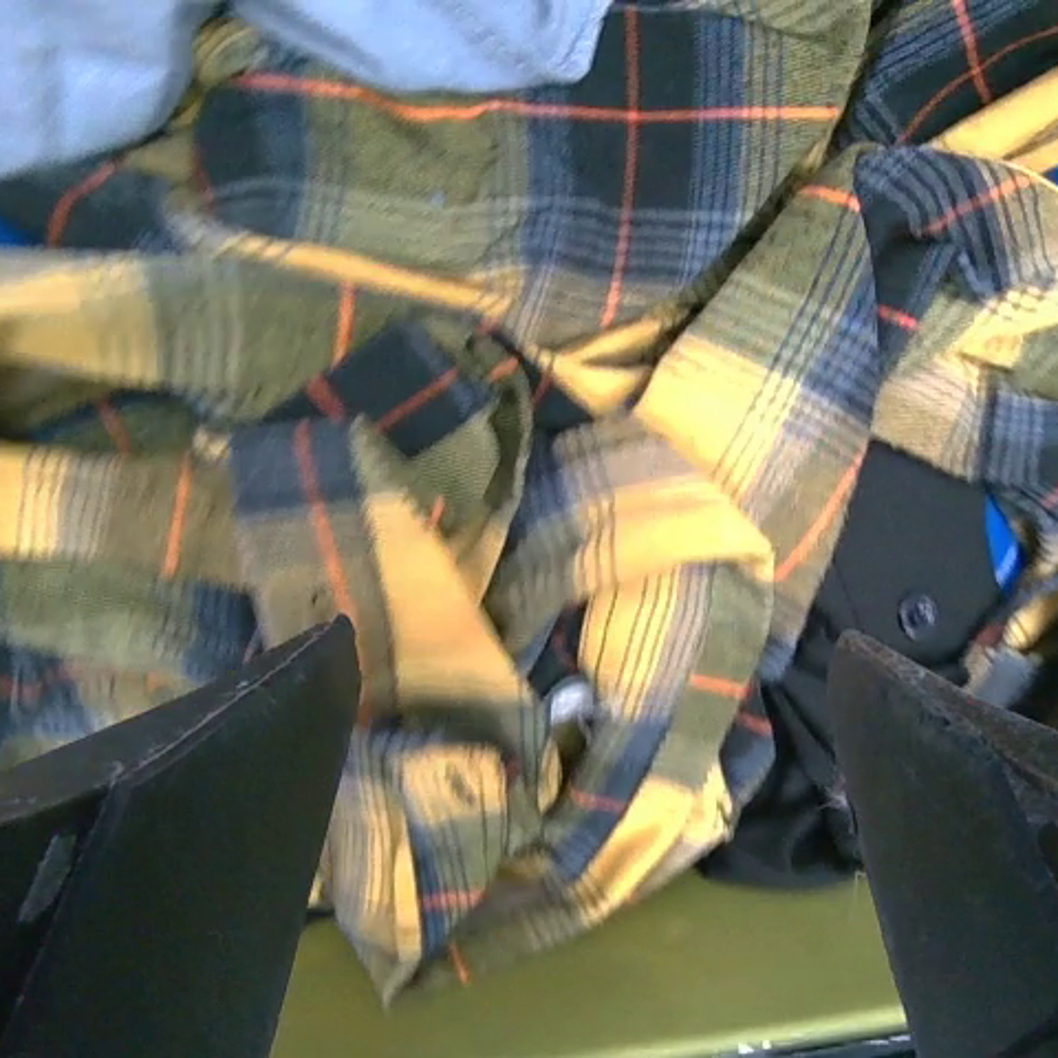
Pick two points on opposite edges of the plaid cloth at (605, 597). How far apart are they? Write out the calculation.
Physical size ≈ 21.2 cm
Endpoints: (579, 83), (622, 902)
Size in pixels = √((622 - 579)² + (902 - 83)²) = 820 px
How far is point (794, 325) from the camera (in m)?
0.187
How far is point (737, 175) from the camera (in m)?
0.193
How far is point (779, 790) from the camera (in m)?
0.256
